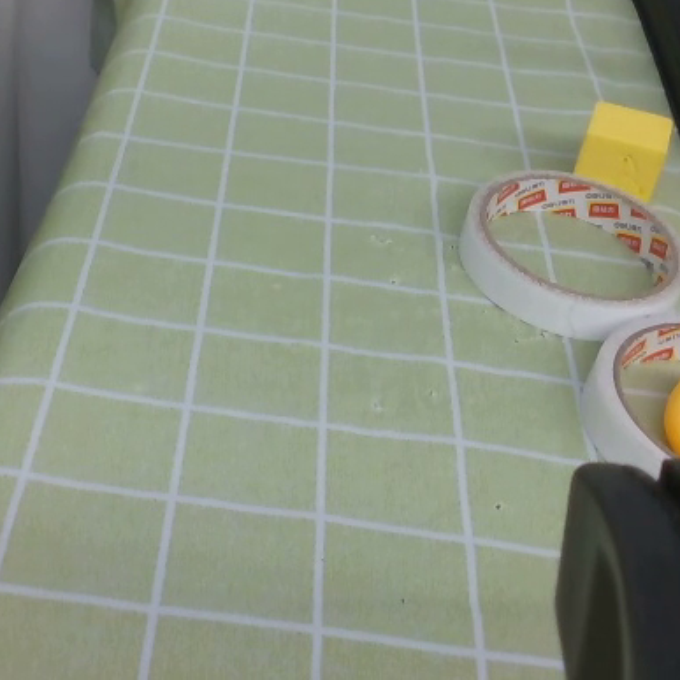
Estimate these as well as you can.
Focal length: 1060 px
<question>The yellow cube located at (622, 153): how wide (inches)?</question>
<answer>1.4 in.</answer>
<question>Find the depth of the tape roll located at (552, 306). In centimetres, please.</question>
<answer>42.2 cm.</answer>
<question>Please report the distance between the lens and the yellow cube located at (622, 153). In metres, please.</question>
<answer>0.477 m.</answer>
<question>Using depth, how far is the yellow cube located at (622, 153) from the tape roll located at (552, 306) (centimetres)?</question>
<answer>9.8 cm.</answer>
